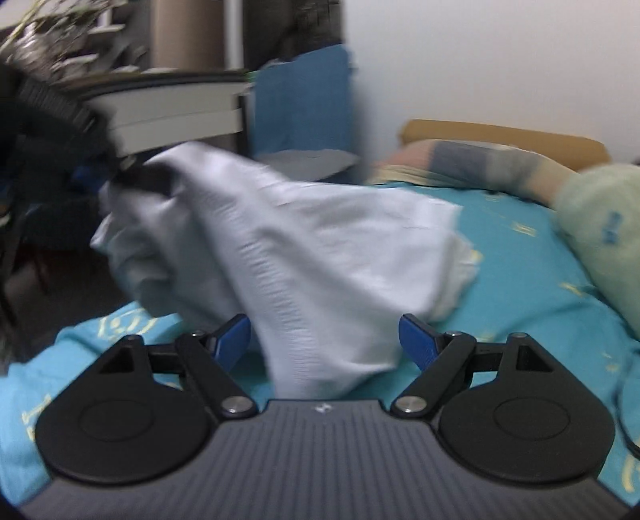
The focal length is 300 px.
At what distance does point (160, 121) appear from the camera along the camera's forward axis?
621 millimetres

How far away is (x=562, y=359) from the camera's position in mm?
194

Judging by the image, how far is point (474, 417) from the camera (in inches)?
1.91

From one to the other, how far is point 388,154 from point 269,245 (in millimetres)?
1240

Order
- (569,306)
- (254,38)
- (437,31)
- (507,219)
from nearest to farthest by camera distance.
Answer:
(569,306), (507,219), (437,31), (254,38)

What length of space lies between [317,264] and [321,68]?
123.9 centimetres

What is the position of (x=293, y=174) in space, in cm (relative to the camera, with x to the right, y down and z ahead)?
(-10.6, -24.1, 95.6)

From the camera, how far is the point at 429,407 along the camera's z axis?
55mm

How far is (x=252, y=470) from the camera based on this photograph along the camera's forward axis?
38 millimetres

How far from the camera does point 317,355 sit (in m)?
0.149

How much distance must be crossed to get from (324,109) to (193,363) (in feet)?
4.125

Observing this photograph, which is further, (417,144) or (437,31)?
(437,31)

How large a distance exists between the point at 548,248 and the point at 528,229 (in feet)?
0.261

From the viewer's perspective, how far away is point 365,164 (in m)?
1.363

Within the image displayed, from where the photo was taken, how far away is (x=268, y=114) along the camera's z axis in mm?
1457

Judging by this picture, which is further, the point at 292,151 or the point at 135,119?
the point at 292,151

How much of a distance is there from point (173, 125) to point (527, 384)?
826 millimetres

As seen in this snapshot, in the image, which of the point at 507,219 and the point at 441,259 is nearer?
the point at 441,259

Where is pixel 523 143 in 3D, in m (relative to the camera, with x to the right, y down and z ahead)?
(0.692, -0.364, 0.823)

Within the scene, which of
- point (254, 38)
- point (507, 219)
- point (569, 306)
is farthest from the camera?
point (254, 38)

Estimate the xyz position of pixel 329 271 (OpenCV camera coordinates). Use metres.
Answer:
(0.003, 0.013, 0.167)

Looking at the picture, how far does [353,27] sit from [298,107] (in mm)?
498

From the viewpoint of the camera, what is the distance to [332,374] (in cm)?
15.1
